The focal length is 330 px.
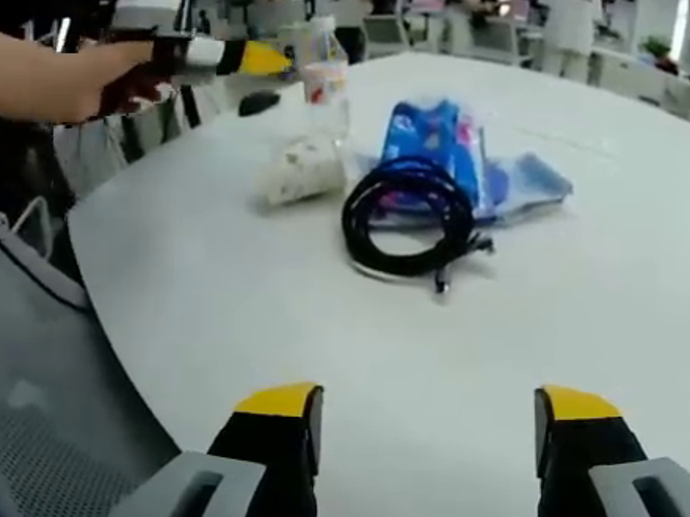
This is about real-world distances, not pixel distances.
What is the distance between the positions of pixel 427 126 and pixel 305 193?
0.14 meters

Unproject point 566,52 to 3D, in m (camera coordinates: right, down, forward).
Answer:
(1.669, -1.645, 1.802)

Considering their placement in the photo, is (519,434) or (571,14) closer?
(519,434)

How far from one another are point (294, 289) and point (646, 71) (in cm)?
334.7

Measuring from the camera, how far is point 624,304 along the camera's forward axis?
0.19m

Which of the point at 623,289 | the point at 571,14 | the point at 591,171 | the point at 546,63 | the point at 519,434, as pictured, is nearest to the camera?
the point at 519,434

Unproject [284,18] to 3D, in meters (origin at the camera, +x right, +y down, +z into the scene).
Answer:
(-1.158, -3.598, 4.081)

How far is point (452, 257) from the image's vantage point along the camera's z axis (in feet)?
0.77

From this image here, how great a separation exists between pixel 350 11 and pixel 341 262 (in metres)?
3.23

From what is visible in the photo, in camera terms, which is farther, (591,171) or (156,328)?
(591,171)

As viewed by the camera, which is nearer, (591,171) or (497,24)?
(591,171)

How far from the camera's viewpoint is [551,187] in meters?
0.28

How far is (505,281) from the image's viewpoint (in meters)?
0.23

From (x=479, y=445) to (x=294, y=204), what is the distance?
0.918ft

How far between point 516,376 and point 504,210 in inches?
6.38

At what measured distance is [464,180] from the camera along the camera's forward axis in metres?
0.29

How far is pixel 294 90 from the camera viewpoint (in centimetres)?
71.7

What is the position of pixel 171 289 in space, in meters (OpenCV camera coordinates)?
(-0.161, 0.030, 0.275)

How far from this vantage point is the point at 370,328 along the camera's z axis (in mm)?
222

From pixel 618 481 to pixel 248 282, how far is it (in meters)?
0.27

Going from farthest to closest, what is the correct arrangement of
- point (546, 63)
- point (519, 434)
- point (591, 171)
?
point (546, 63) → point (591, 171) → point (519, 434)

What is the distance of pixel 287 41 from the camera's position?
3634mm

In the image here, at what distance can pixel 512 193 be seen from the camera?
0.989 feet
